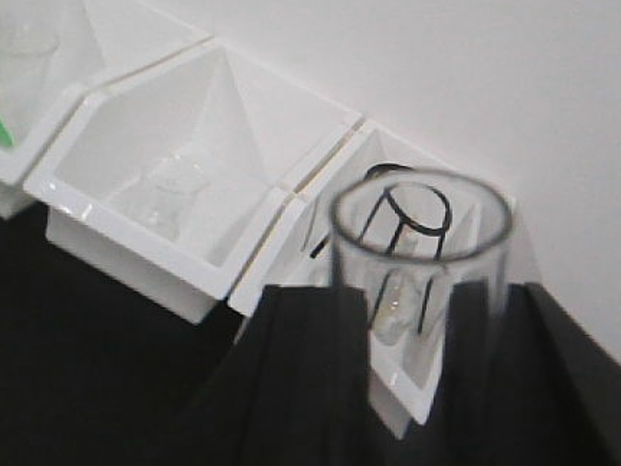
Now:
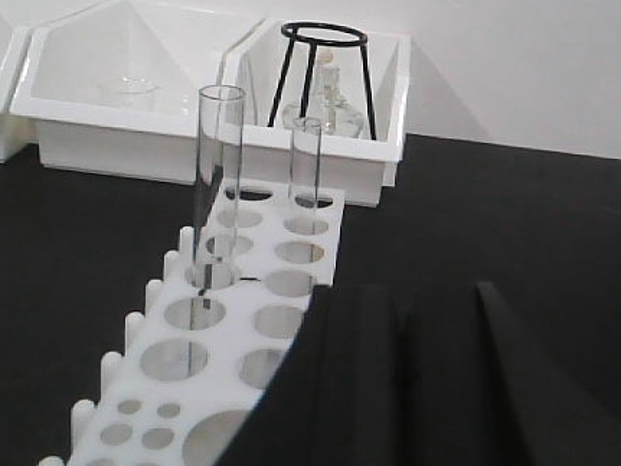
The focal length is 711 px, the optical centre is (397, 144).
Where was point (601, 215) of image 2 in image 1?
out of view
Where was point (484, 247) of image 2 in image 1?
out of view
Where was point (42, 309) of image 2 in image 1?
out of view
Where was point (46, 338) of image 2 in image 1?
out of view
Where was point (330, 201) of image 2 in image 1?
out of view
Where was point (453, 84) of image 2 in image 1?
[542, 269]
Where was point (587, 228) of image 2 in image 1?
out of view
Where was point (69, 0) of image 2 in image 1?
[162, 24]
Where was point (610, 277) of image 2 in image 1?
out of view
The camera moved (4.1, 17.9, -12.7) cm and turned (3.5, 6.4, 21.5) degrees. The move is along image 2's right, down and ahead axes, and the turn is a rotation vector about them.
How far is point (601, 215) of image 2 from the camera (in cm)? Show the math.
Match in image 1: out of view, so can't triangulate
Depth ≈ 66.6 cm
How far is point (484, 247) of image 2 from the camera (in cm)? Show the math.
Match in image 1: out of view, so can't triangulate
Depth ≈ 57.5 cm
